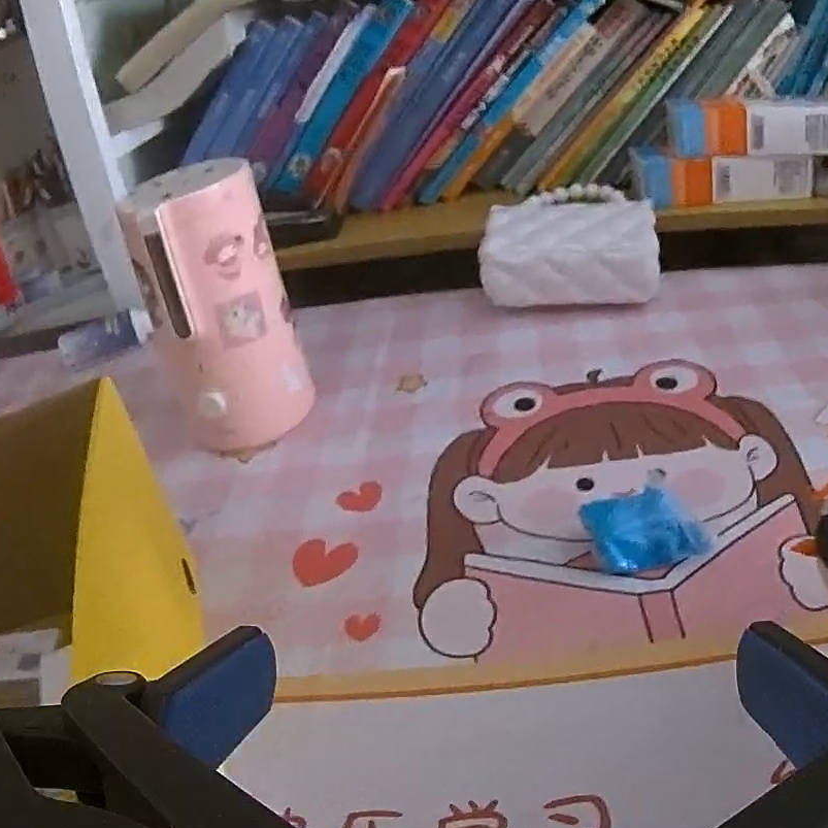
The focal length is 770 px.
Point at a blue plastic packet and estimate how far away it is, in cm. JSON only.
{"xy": [640, 529], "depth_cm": 32.8}
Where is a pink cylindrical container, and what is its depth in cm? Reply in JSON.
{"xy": [194, 227], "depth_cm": 36.3}
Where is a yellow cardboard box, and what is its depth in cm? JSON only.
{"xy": [39, 516], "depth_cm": 31.2}
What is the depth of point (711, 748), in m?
0.260
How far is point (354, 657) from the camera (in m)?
0.313
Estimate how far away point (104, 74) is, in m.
0.522
